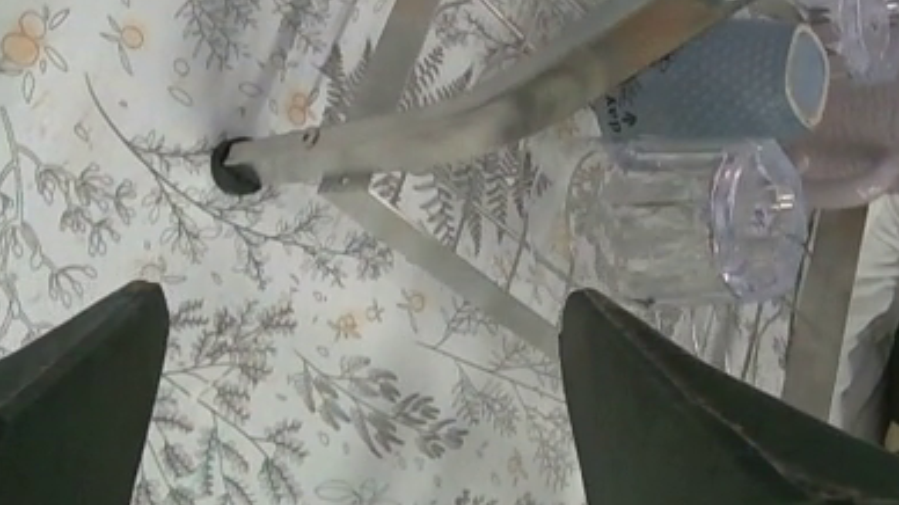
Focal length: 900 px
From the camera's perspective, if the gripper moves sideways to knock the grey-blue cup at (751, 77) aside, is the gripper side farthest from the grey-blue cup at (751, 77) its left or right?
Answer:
left
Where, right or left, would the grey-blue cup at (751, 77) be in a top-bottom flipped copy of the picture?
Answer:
right
